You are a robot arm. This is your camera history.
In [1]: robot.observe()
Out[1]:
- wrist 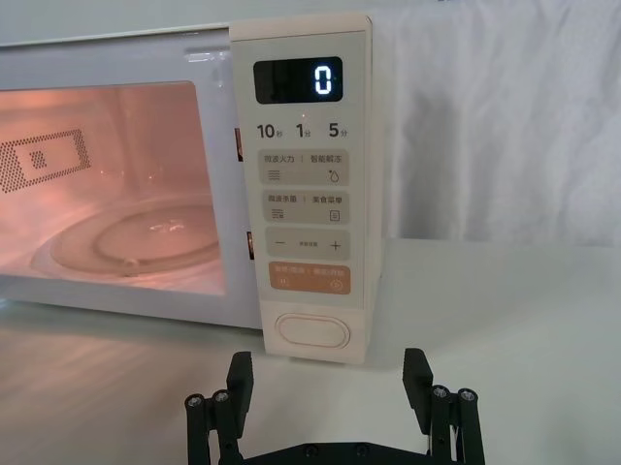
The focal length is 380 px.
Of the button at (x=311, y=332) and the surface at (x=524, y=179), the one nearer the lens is the button at (x=311, y=332).
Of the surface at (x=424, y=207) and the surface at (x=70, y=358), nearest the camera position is the surface at (x=70, y=358).
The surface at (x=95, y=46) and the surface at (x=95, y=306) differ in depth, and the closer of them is the surface at (x=95, y=46).
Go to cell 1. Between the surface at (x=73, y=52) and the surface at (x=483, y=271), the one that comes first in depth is the surface at (x=73, y=52).
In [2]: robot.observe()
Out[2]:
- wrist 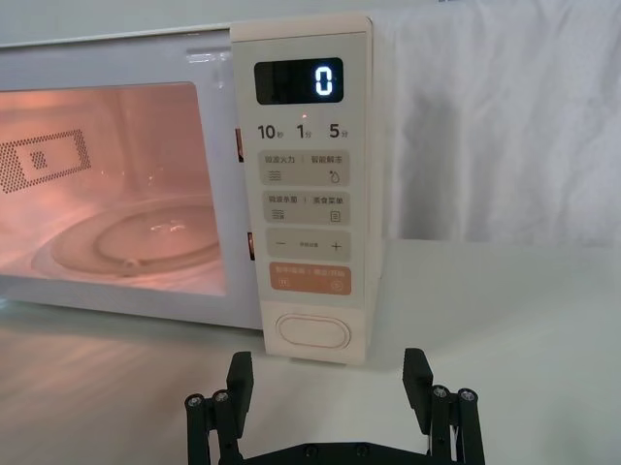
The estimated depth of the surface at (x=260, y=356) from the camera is 32.7 cm.
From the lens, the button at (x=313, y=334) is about 29.1 cm away.
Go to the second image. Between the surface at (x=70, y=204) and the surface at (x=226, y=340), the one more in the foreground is the surface at (x=226, y=340).
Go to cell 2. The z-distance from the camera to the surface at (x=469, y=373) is 30.1 cm.
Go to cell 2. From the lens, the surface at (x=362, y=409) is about 27.4 cm away.
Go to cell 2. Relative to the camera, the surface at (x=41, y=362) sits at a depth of 33.0 cm.
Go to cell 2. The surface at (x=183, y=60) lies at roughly 23.1 cm from the camera.
